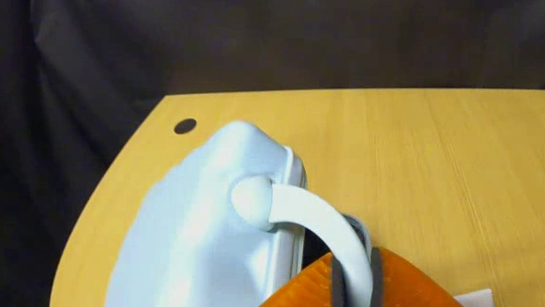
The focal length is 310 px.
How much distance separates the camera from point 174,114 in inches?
25.74

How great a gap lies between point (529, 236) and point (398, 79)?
0.44 m

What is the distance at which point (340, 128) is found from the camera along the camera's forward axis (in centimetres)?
52.1

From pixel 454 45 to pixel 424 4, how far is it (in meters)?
0.12

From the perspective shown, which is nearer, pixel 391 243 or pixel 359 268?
pixel 359 268

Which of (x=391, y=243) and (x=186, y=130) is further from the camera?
(x=186, y=130)

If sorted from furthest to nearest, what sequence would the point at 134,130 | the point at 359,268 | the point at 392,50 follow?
1. the point at 134,130
2. the point at 392,50
3. the point at 359,268

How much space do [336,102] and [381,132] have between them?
0.440 ft

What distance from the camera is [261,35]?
0.55 metres

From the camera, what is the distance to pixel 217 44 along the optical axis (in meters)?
0.58

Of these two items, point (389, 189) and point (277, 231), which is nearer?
point (277, 231)

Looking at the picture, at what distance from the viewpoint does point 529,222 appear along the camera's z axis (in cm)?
28.3

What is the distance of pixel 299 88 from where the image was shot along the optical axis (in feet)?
2.11

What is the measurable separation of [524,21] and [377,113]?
39.3 cm

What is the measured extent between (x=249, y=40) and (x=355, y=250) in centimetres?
53.8

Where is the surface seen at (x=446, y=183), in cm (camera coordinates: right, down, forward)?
(24.5, 5.5, 37.6)

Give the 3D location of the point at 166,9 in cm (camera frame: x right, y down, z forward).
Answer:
(-24.0, -31.3, 52.8)

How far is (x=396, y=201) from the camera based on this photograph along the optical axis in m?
0.38

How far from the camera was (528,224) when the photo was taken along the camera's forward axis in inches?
11.10

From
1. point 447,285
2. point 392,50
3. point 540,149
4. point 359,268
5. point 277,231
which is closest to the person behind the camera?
point 359,268

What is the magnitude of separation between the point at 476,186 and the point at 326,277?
357 mm

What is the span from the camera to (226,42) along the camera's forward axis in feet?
1.89

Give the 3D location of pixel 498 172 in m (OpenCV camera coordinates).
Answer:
(0.338, 0.042, 0.362)
